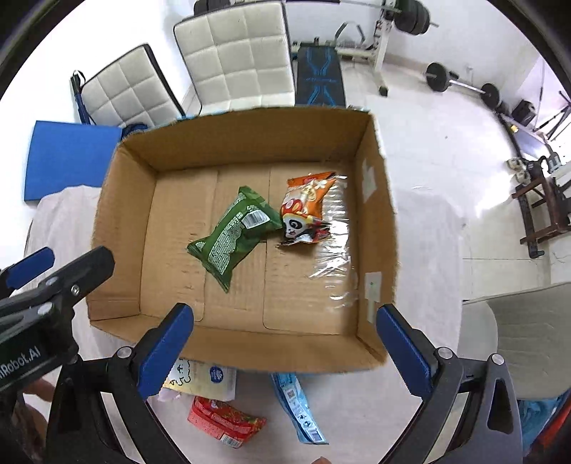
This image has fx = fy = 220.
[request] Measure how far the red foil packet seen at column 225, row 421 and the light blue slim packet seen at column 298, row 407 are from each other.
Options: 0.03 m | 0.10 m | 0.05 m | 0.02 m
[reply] 0.10 m
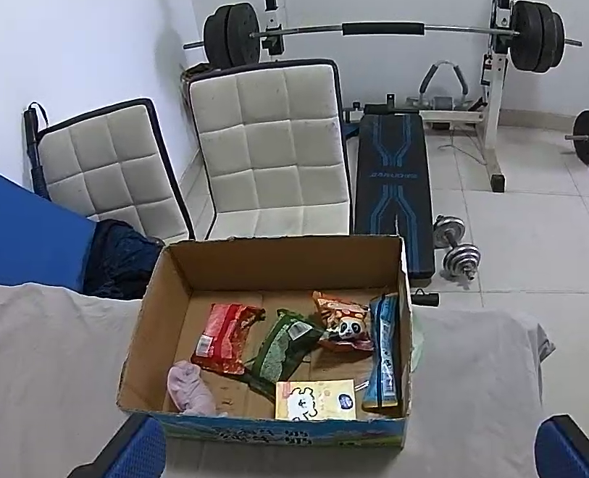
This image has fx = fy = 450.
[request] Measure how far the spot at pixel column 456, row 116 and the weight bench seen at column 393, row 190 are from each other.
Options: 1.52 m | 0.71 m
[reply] 0.71 m
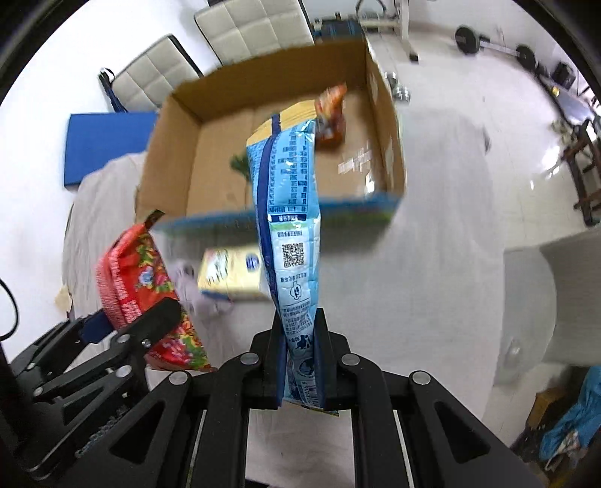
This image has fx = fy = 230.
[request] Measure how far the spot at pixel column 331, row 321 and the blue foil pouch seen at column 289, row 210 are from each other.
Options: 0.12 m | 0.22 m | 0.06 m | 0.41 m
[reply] 0.22 m
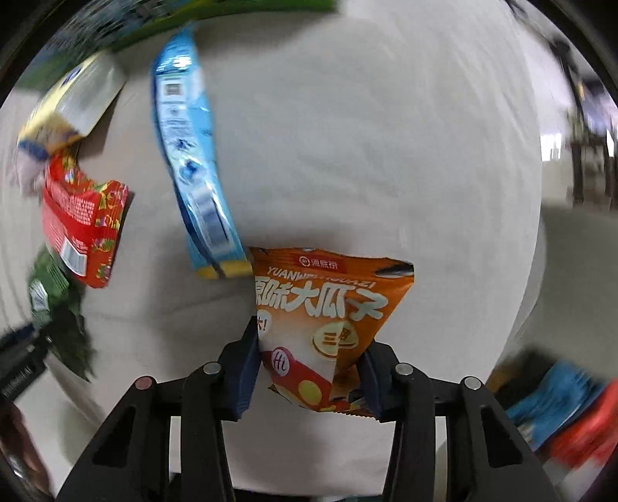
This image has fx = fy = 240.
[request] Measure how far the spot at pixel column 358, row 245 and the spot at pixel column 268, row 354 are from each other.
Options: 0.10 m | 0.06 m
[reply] 0.06 m
